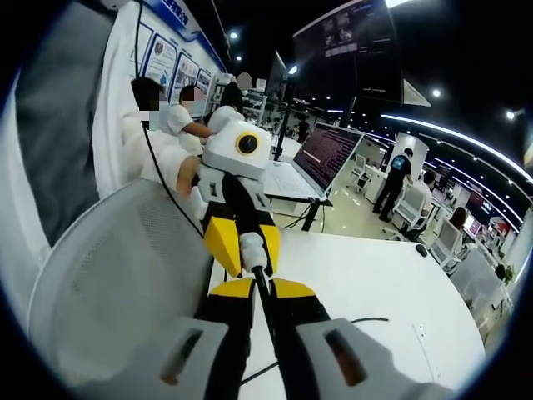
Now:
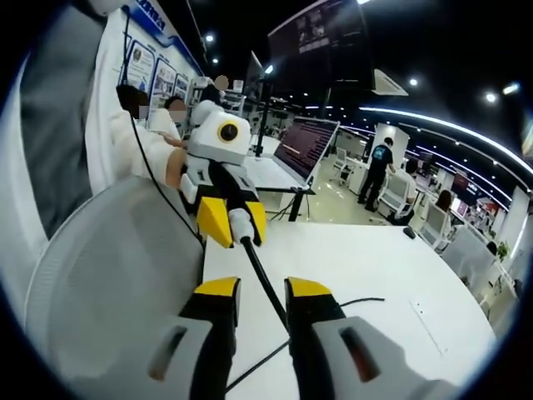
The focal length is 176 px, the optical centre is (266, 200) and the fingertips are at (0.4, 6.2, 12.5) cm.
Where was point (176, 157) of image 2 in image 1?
[189, 164]
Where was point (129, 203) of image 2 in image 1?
[138, 207]
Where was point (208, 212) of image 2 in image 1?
[216, 234]
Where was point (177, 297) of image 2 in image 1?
[184, 304]
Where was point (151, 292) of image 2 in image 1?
[157, 299]
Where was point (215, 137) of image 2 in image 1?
[232, 149]
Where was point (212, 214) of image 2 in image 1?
[221, 237]
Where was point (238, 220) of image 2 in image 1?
[250, 246]
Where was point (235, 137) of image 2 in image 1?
[254, 150]
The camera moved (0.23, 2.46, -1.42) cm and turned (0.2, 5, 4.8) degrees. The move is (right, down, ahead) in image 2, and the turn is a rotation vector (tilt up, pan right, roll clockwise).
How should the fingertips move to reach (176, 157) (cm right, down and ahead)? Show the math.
Same point in image 1: (189, 164)
Lens distortion: too large to triangulate
Estimated depth: about 24.6 cm
Right of the camera: about -14.1 cm
Down from the camera: about -6.9 cm
Offset = (right, down, depth) - fingertips = (-14.1, -6.9, 24.6) - (0.4, 6.2, 12.5) = (-14.5, -13.1, 12.1) cm
Between the fingers? no
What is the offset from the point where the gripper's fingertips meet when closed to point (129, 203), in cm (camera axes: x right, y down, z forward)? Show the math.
Same point in image 1: (138, 207)
Lens distortion: too large to triangulate
Estimated depth: about 21.0 cm
Right of the camera: about -21.0 cm
Down from the camera: about 0.4 cm
Offset = (right, down, depth) - fingertips = (-21.0, 0.4, 21.0) - (0.4, 6.2, 12.5) = (-21.4, -5.8, 8.5) cm
Between the fingers? no
